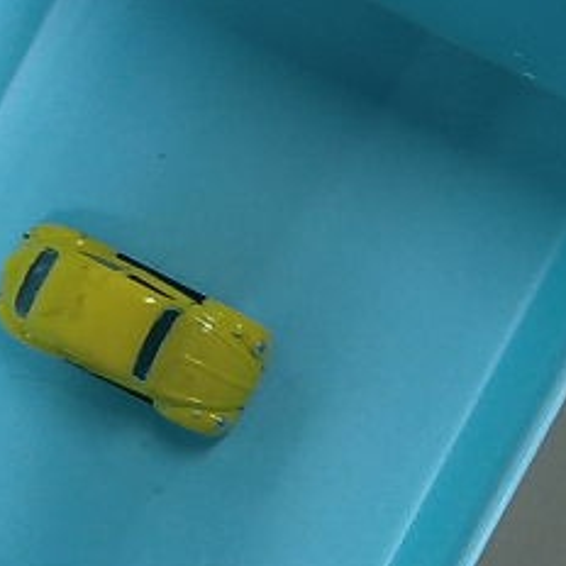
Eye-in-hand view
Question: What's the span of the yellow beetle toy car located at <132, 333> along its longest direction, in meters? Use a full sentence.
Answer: The estimate for the length of the yellow beetle toy car located at <132, 333> is 0.103m.

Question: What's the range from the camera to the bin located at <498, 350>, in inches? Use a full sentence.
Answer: The camera sees the bin located at <498, 350> at a depth of 17.1in.

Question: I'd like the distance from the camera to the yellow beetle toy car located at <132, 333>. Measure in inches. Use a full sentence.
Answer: In this image, the depth of the yellow beetle toy car located at <132, 333> is roughly 16.2in.

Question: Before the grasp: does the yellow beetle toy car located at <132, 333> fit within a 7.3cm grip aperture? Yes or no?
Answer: yes

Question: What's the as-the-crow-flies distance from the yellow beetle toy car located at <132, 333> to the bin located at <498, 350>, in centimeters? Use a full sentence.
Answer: The vector from the yellow beetle toy car located at <132, 333> to the bin located at <498, 350> has a length of 13.9cm.

